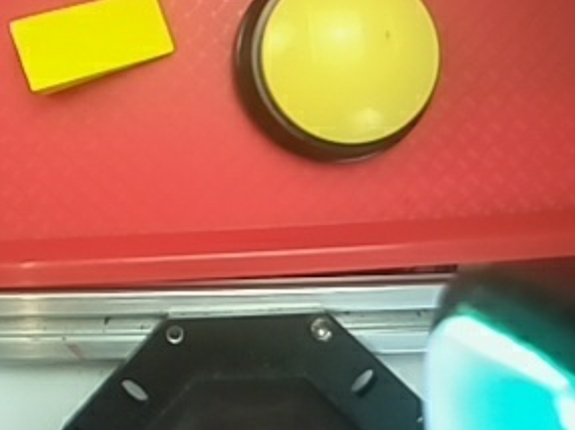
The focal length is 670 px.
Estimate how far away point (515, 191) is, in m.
0.296
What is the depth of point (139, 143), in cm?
29.1
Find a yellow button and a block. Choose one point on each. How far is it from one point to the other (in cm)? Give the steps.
Yellow button: at (342, 51), depth ~ 25.7 cm
Block: at (91, 39), depth ~ 27.4 cm
Gap across the image ~ 10.0 cm
Depth gap = 27.4 - 25.7 = 1.7 cm
Total distance = sqrt(gap across the image**2 + depth gap**2) = sqrt(10.0**2 + 1.7**2) = 10.1 cm
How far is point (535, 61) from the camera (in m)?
0.299
